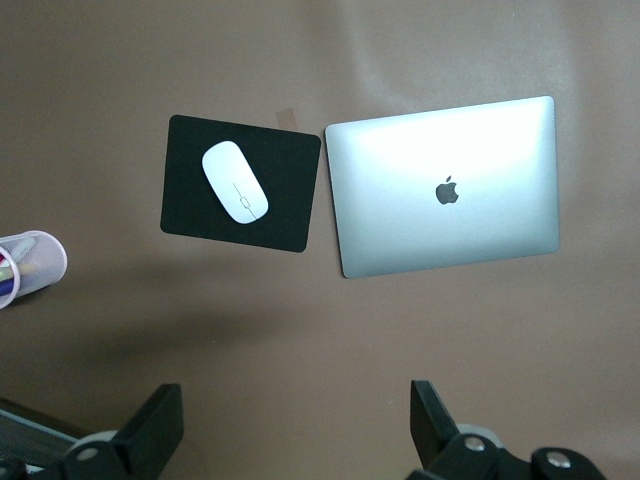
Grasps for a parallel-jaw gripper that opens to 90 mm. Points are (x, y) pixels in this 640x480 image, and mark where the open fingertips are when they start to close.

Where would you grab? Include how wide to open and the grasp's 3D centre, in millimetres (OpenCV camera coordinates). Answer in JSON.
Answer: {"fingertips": [[213, 197], [261, 169]], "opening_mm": 76, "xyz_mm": [-116, -82, 524]}

